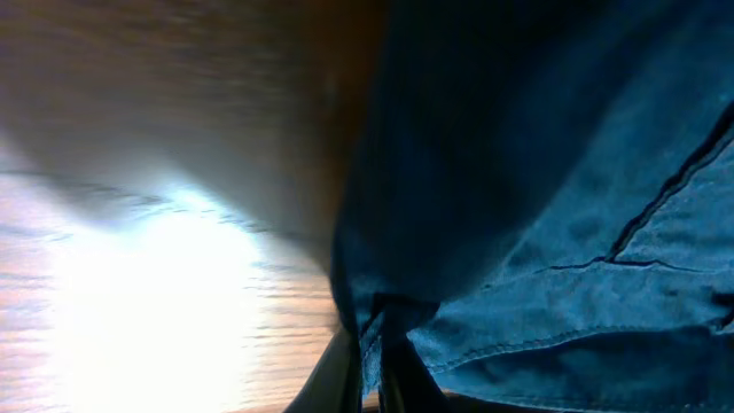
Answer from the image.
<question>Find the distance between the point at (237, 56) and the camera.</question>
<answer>5.1 cm</answer>
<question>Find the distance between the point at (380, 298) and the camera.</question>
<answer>10.4 cm</answer>
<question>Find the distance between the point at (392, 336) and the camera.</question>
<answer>8.2 cm</answer>
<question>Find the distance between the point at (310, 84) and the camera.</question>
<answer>5.7 cm</answer>
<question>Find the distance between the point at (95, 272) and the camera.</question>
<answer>7.3 cm</answer>
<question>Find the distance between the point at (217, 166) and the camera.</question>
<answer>6.3 cm</answer>
